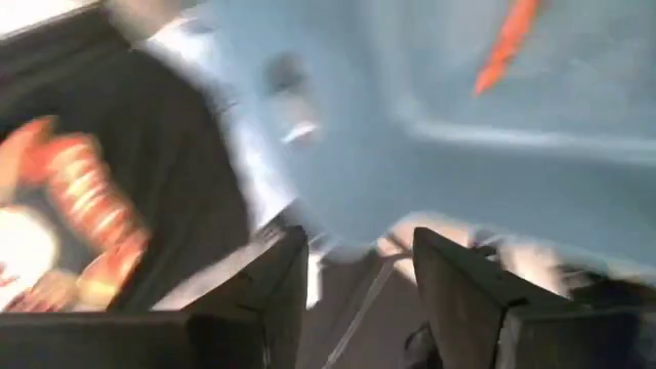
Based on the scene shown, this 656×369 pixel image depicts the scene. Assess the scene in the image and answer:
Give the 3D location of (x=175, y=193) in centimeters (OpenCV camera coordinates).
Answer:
(-22.9, 1.3, 47.8)

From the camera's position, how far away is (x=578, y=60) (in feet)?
0.575

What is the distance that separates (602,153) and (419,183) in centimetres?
11.2

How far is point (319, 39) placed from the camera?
20.5 centimetres

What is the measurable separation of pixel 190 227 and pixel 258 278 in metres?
0.468

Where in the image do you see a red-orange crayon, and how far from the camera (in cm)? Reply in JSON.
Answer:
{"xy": [504, 46], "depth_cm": 19.2}

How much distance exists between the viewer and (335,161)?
239 millimetres

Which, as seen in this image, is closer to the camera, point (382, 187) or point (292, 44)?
point (292, 44)

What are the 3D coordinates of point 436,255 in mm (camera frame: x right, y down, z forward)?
(26, 19, 86)

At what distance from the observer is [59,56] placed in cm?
45.1

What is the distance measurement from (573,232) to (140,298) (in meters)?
0.495

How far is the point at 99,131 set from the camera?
17.07 inches

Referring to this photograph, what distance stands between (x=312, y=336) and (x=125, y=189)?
1202 millimetres

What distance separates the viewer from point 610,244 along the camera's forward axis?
0.167 m

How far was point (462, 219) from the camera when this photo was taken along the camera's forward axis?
218 mm

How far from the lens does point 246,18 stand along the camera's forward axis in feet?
0.568

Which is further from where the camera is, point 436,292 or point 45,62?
point 45,62

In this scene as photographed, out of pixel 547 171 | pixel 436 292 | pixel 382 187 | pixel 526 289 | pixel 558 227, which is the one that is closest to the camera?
pixel 526 289
